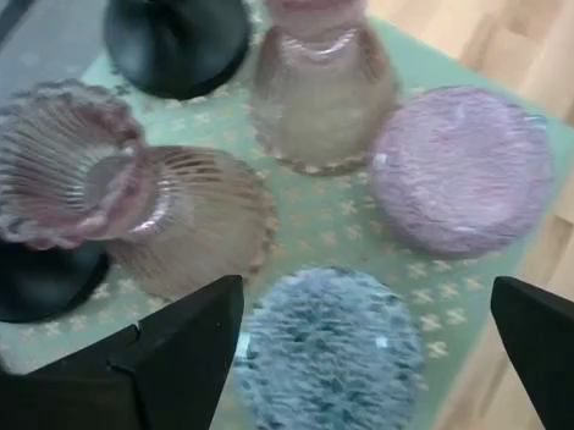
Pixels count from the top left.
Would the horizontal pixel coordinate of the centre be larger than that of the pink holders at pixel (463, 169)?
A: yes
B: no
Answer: B: no
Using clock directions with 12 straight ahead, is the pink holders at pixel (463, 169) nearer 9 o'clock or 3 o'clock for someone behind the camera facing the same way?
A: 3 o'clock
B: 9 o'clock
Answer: A: 3 o'clock
